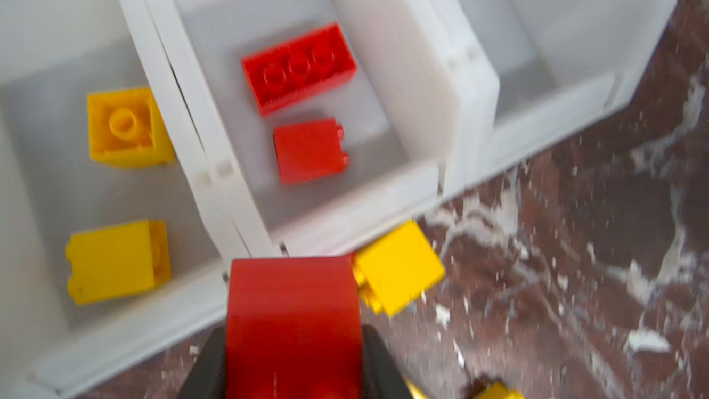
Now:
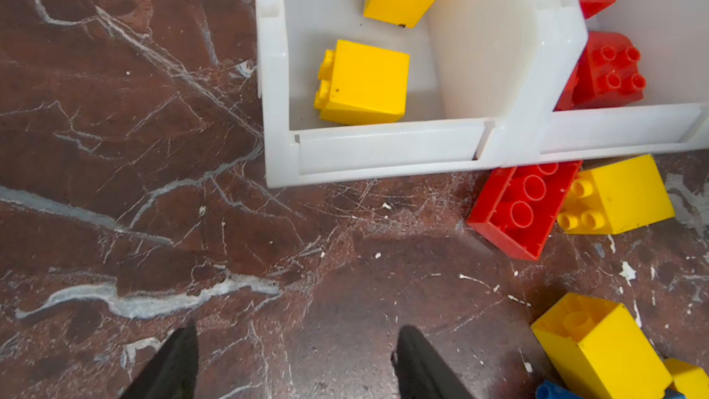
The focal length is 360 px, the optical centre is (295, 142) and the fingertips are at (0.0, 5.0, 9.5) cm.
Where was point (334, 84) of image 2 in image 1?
[76, 283]
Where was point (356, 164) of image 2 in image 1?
[113, 359]
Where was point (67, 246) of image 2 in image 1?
out of view
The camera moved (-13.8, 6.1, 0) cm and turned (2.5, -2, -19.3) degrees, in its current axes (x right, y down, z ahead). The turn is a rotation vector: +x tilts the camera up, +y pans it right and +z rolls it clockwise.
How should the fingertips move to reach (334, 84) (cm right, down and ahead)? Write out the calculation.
Match in image 1: (76, 283)
Lens distortion: small
With the camera's turn undone = (76, 283) rotated by (-2.5, 2, 19.3) degrees = (54, 220)
Disparity in x = 54 - 334 = -280 px
Pixels from centre = 54 - 295 = -241 px
Depth = (focal length · move right - pixels from centre · move ahead) / disparity = (360 · (-13.8) - (-241) · 0) / (-280) = (-4968 - 0) / (-280) = -4968 / (-280) = 17.7 cm
Right of the camera ≈ 1.9 cm
Down from the camera ≈ -2.7 cm
Offset = (right, down, depth) - fingertips = (1.9, -2.7, 17.7) - (0.0, 5.0, 9.5) = (1.9, -7.7, 8.2) cm
Would the fingertips close on that exact spot? no
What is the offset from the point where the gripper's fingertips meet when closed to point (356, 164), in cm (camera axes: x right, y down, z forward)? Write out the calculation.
Match in image 1: (113, 359)
Lens distortion: small
With the camera's turn undone = (113, 359) rotated by (-2.5, 2, 19.3) degrees = (61, 305)
Disparity in x = 61 - 356 = -295 px
Pixels from centre = 61 - 295 = -234 px
Depth = (focal length · move right - pixels from centre · move ahead) / disparity = (360 · (-13.8) - (-234) · 0) / (-295) = (-4968 - 0) / (-295) = -4968 / (-295) = 16.8 cm
Right of the camera = (x - centre x) · depth / focal length = (356 - 295) · 16.8 / 360 = 2.8 cm
Down from the camera = (y - centre y) · depth / focal length = (164 - 142) · 16.8 / 360 = 1.0 cm
Offset = (right, down, depth) - fingertips = (2.8, 1.0, 16.8) - (0.0, 5.0, 9.5) = (2.8, -4.0, 7.3) cm
Would the fingertips close on that exact spot? no
